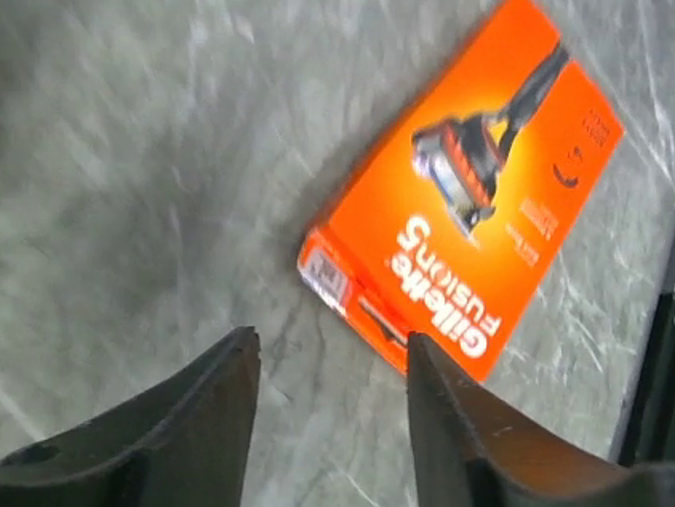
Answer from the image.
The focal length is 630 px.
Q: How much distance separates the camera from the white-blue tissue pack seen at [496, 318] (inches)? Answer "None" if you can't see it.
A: None
